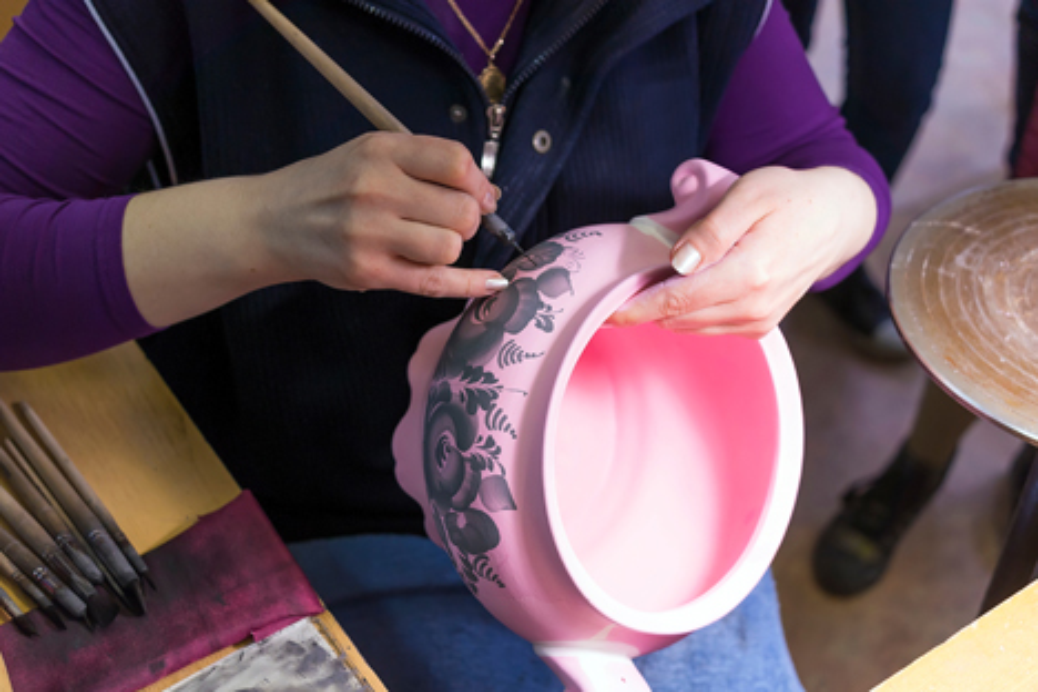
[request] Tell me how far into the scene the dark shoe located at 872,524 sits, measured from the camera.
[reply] 133.2 cm.
